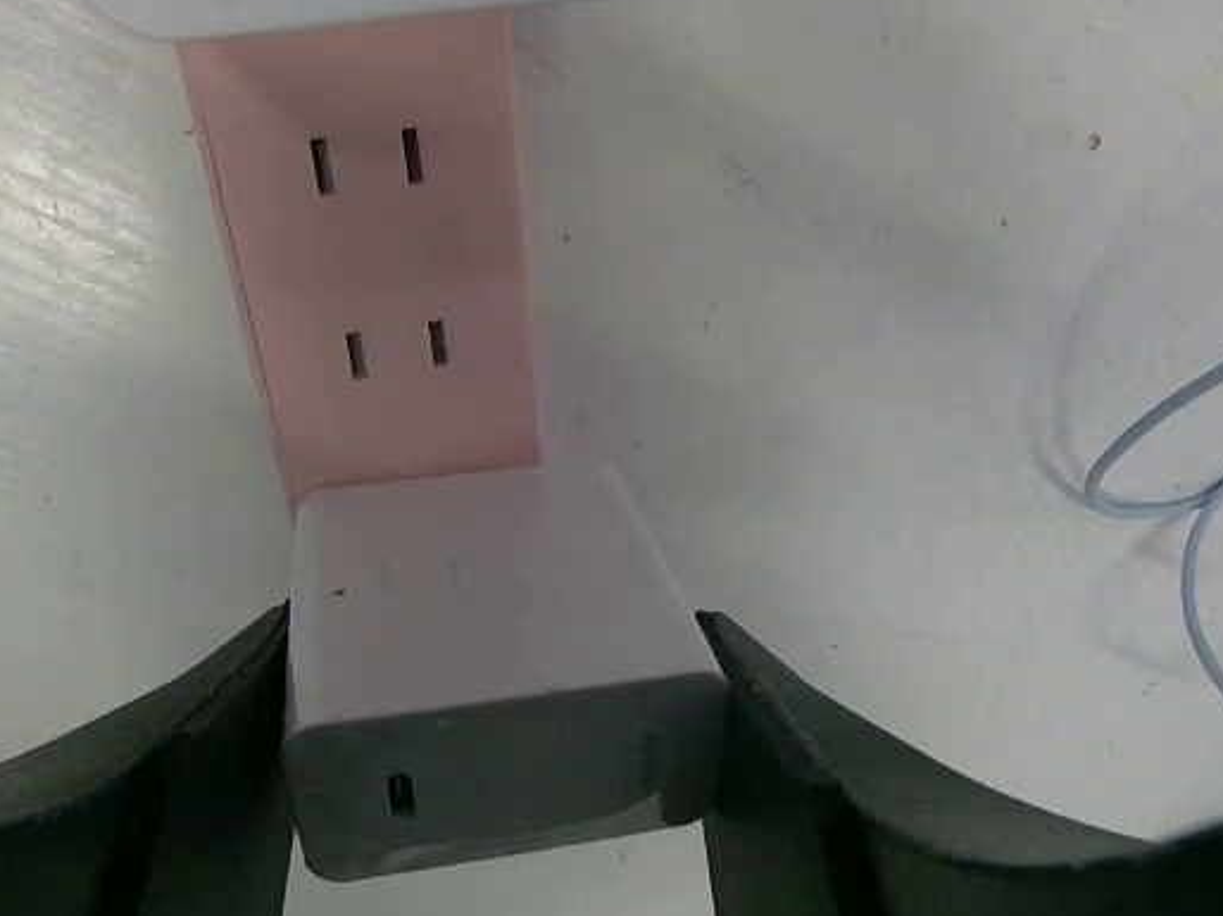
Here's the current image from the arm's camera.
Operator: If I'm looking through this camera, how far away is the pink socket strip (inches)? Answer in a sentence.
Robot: The camera is separated from the pink socket strip by 4.8 in.
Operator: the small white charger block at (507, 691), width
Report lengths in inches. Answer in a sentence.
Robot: The width across the small white charger block at (507, 691) works out to 2.0 in.
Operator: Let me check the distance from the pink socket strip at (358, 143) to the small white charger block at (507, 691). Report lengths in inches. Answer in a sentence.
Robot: The distance of the pink socket strip at (358, 143) from the small white charger block at (507, 691) is about 2.9 in.
